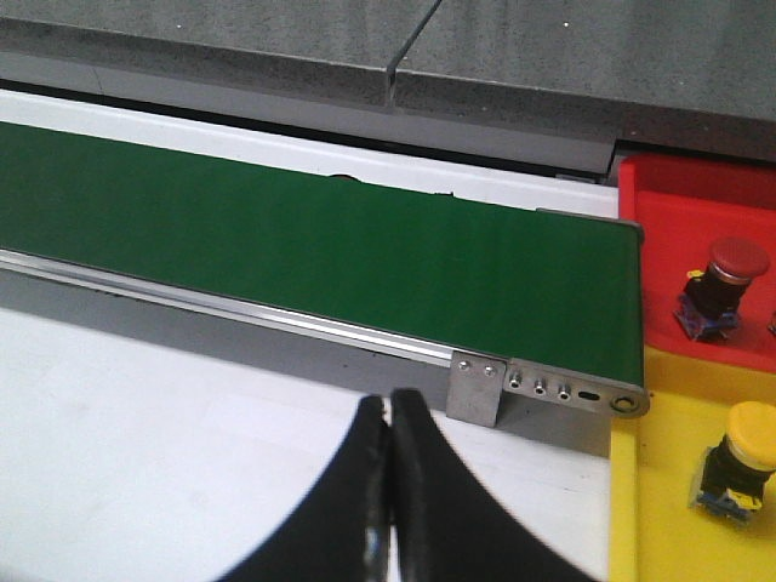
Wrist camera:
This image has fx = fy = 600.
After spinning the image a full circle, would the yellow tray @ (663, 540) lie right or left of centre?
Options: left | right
right
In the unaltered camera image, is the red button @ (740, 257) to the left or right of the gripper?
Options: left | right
right
